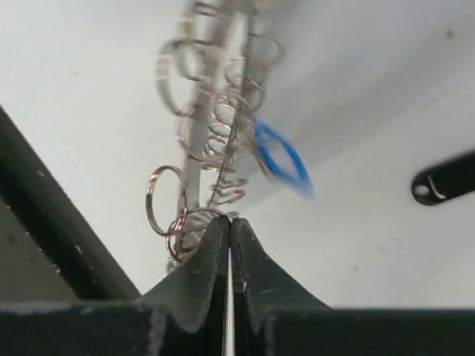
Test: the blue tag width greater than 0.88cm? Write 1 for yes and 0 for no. 1
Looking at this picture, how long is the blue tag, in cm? I make the blue tag about 5.0cm.
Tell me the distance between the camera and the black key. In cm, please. 24.4cm.
